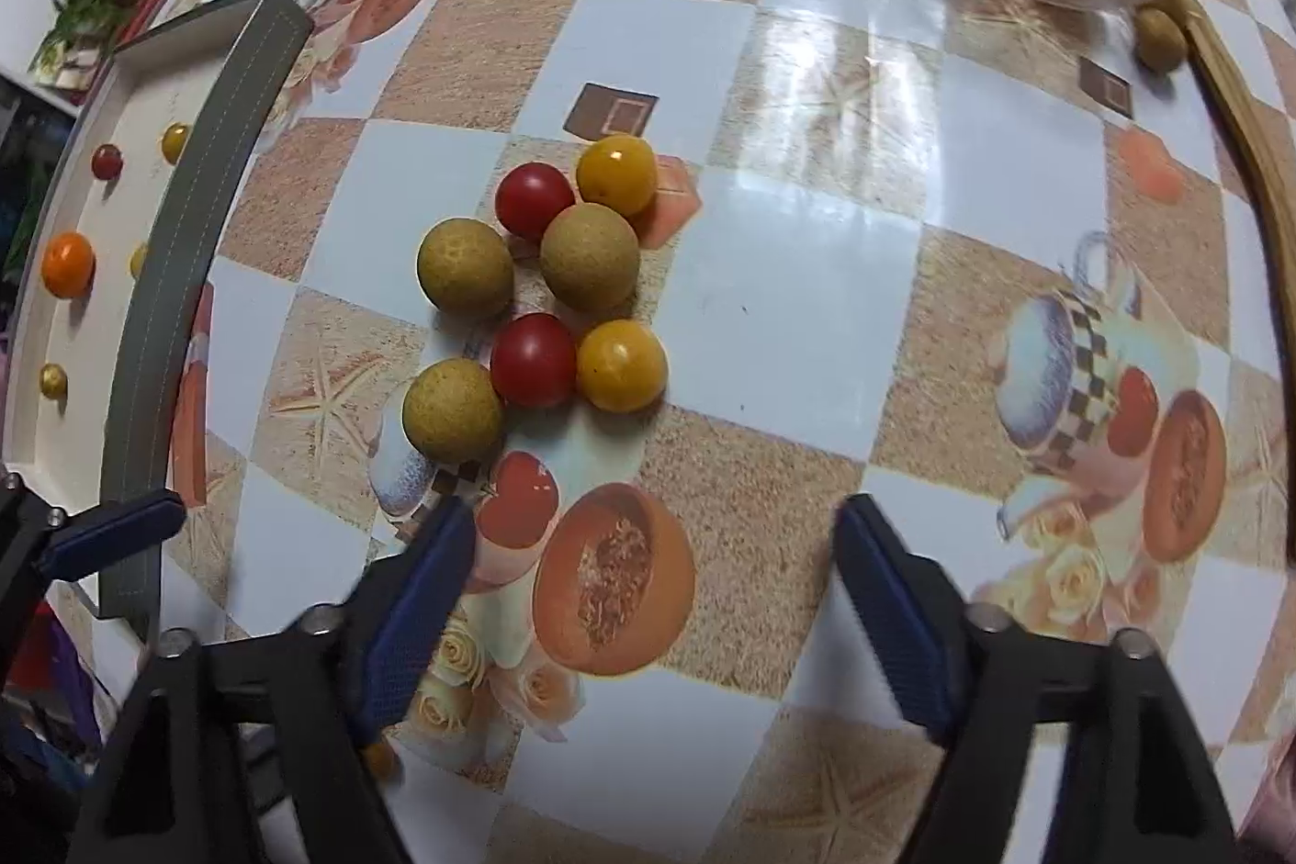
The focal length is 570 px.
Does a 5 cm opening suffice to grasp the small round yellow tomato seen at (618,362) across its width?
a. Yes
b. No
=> a
